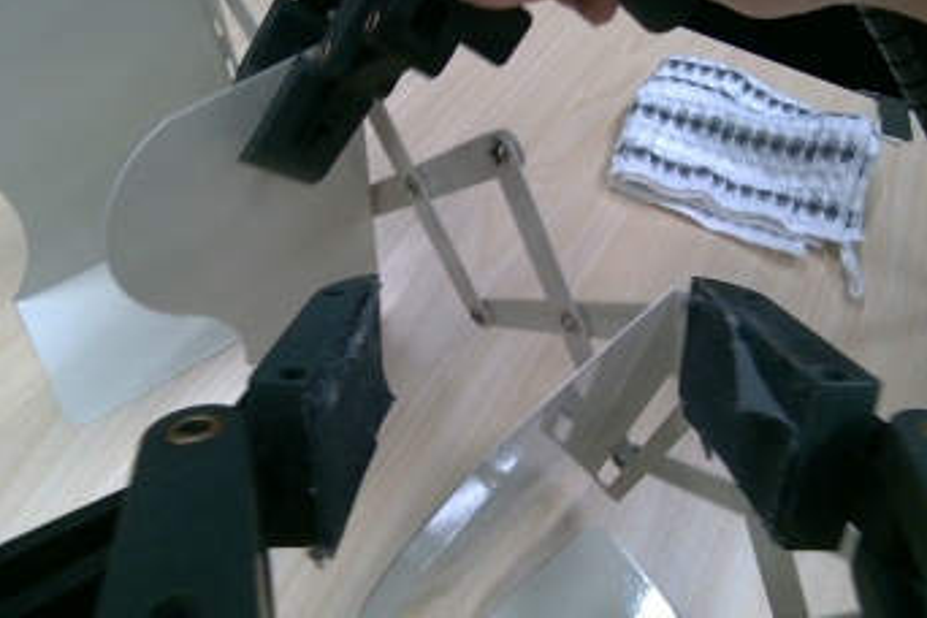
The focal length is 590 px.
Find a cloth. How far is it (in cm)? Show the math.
Position in the image: (754, 163)
Edge pixels: (631, 105), (864, 209)
Size in pixels = sqrt((864 - 631)**2 + (209 - 105)**2) = 255 px
Actual size ~ 15.3 cm
Depth = focal length * actual size / size in pixels = 590 * 15.3 / 255 = 35.4 cm
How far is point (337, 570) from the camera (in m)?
0.24
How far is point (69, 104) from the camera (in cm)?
25.5
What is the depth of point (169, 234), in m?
0.18
